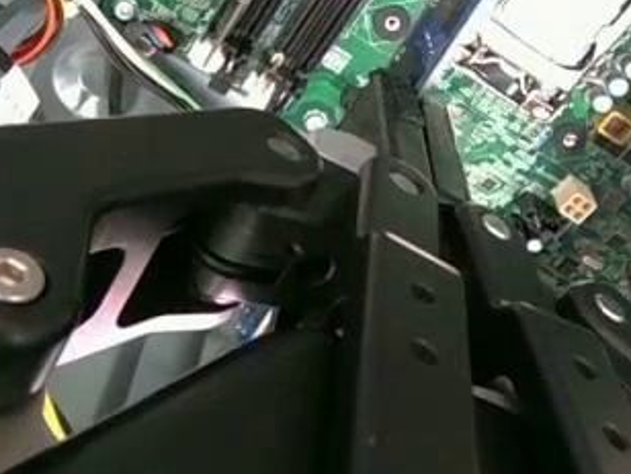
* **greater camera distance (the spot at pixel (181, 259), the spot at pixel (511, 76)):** The spot at pixel (511, 76).
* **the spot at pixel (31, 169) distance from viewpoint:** 9 cm.
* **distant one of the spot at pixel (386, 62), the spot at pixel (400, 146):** The spot at pixel (386, 62).
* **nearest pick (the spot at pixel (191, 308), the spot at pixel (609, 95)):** The spot at pixel (191, 308).
